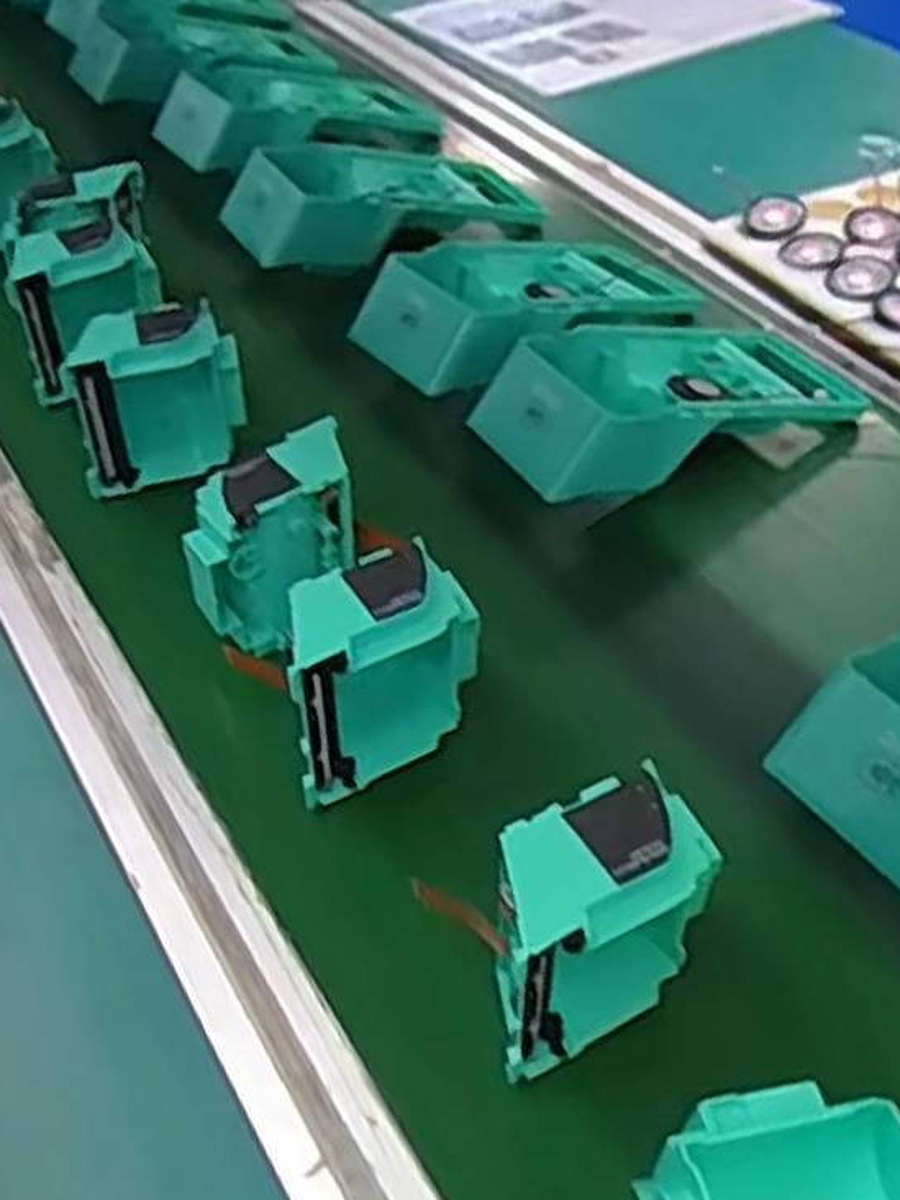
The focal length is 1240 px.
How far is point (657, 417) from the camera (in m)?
0.57
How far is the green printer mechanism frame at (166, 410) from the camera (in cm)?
58.9
